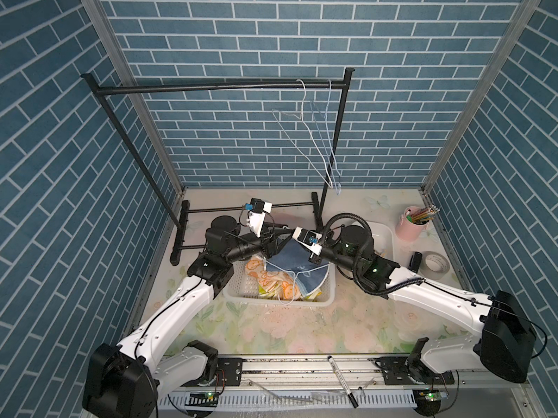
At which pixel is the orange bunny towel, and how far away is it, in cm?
(284, 285), 82.5 cm
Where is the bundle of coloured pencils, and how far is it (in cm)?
(426, 213), 93.3 cm
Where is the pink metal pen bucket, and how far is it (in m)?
(409, 231), 1.018 m
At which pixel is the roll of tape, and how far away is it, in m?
(433, 266), 0.986 m
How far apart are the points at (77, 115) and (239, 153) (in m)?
0.554
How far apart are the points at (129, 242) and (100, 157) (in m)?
0.301
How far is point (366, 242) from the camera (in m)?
0.560
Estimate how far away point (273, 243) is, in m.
0.649
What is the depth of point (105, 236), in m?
0.771
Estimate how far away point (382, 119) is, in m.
0.999
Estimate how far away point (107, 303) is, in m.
0.782
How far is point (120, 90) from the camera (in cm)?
61.9
